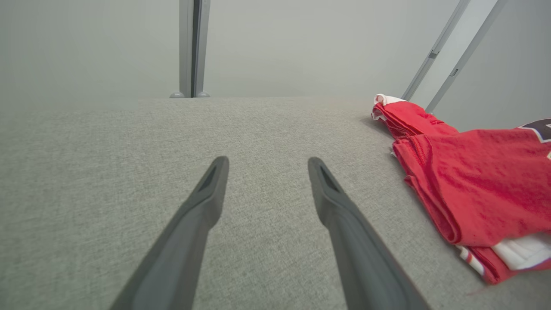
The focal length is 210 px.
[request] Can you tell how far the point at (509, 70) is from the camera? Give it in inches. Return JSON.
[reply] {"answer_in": 32.5}
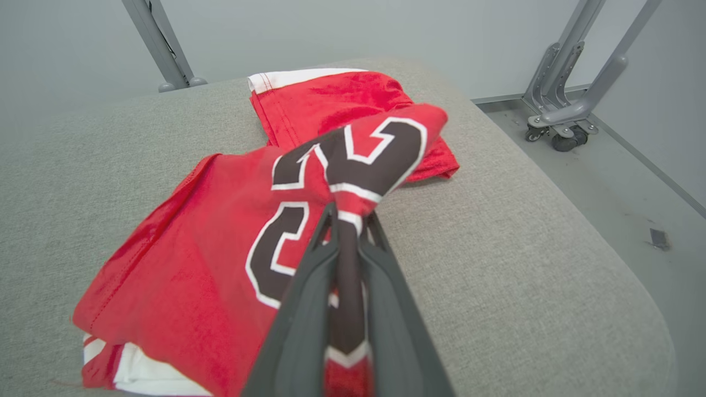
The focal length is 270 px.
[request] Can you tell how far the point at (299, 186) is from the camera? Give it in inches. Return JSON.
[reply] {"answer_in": 5.0}
